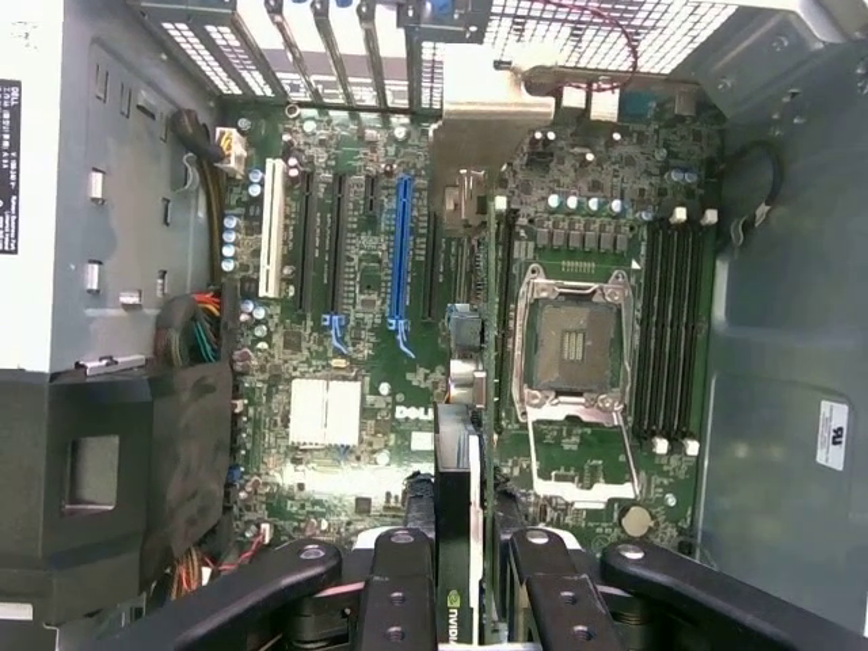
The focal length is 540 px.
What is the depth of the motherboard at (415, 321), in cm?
35.2
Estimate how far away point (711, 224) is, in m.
0.340
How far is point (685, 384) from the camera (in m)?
0.350
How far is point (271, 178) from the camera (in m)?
0.331
